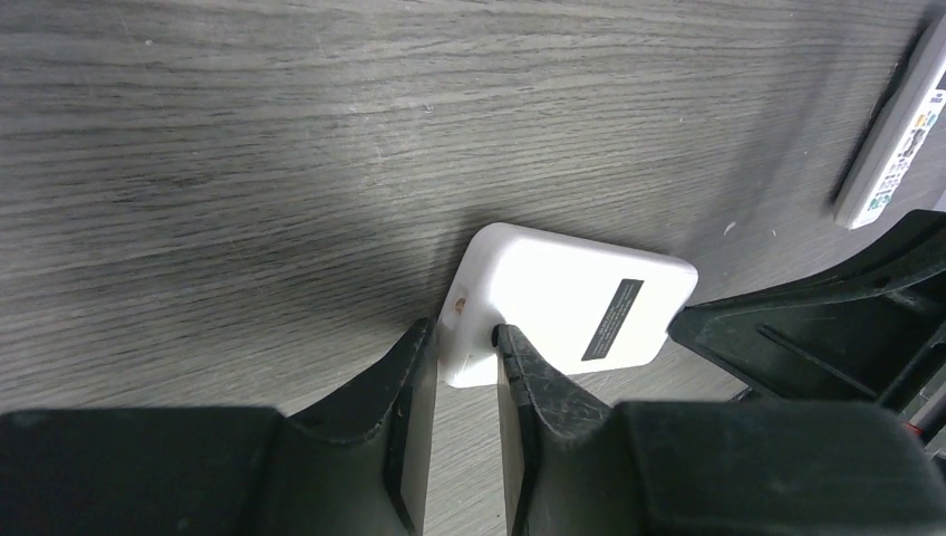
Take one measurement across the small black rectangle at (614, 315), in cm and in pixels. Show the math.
Physical size ~ 3.6 cm
Edges: (593, 358), (633, 280)
Size in the image = sqrt((633 - 593)**2 + (358 - 280)**2) = 88 px
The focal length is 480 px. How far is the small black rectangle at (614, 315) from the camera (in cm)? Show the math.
Distance = focal length * physical size / size in the image = 480 * 3.6 / 88 = 19.6 cm
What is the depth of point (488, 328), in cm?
14.8
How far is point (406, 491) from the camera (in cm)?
7.4
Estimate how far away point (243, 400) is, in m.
0.13
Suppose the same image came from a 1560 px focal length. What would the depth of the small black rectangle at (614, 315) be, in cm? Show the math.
Distance = focal length * physical size / size in the image = 1560 * 3.6 / 88 = 63.8 cm
